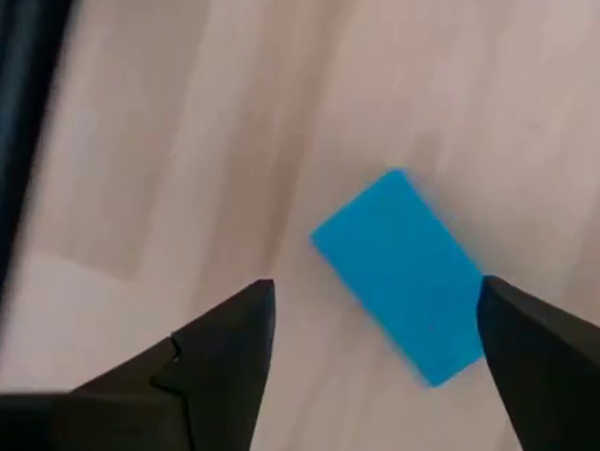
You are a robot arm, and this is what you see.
[request] How wide should I open the fingers to get around the light blue block at (397,258)? Use a full sentence.
[reply] In reality, the light blue block at (397,258) is 34 mm wide.
[request] Depth to the light blue block at (397,258), please. Use a full sentence.
[reply] The range from the camera to the light blue block at (397,258) is 137 mm.
[request] Estimate the actual length of the light blue block at (397,258). Use a full sentence.
[reply] The longest side of the light blue block at (397,258) is approximately 63 mm.
